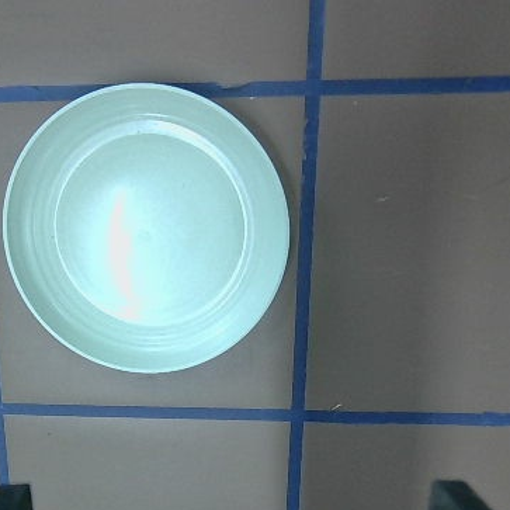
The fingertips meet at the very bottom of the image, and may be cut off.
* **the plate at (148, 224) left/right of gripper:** left
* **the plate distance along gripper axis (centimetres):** 32.5
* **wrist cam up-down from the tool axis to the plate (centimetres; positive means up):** 5.2
